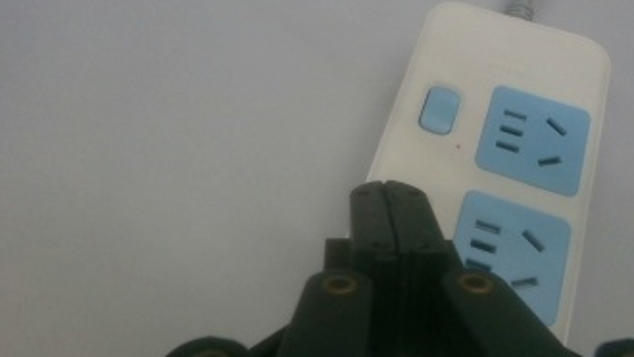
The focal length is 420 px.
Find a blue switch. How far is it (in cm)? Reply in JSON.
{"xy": [438, 110], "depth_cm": 14.5}
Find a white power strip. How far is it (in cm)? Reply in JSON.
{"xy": [479, 150], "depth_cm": 13.9}
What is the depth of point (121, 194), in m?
0.16
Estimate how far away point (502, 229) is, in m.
0.13
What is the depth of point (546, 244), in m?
0.13
